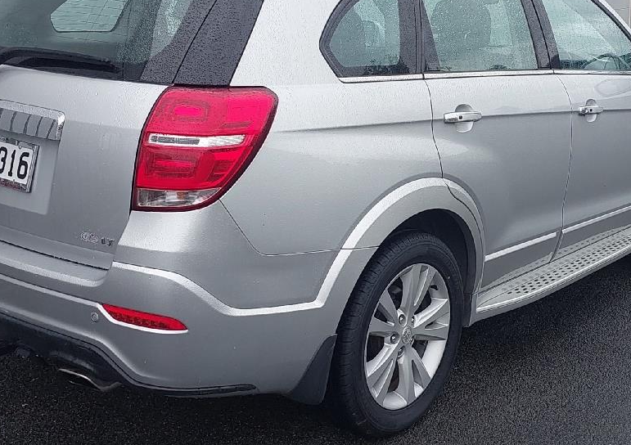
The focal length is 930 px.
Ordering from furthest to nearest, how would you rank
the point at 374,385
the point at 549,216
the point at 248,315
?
the point at 549,216 → the point at 374,385 → the point at 248,315

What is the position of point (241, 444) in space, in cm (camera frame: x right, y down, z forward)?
(-27, 82, 348)

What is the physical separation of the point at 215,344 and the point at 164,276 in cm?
28

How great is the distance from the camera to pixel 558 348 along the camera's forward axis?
14.5 ft

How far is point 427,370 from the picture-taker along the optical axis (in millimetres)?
3621

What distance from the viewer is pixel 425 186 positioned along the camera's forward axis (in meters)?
3.31

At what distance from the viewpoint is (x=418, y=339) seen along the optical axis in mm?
3581

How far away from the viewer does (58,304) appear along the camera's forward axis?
9.34ft

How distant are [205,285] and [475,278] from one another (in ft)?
4.63

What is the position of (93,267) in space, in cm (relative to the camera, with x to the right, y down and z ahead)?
(-67, 14, 280)

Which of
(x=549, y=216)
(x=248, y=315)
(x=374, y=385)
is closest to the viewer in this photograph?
(x=248, y=315)

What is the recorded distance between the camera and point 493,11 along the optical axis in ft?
12.8

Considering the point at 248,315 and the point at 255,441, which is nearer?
the point at 248,315

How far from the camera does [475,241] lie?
3.68 metres

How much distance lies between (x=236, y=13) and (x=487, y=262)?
1.58 metres

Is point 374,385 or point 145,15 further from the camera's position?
point 374,385

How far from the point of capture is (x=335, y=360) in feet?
10.5

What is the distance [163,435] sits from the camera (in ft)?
11.5

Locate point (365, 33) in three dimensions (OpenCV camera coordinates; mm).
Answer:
(174, -659, 3221)

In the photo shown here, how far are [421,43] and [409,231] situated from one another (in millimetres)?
701

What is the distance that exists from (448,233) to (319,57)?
1.00 meters

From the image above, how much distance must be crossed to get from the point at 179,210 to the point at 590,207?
2441 mm

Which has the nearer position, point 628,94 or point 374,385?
point 374,385
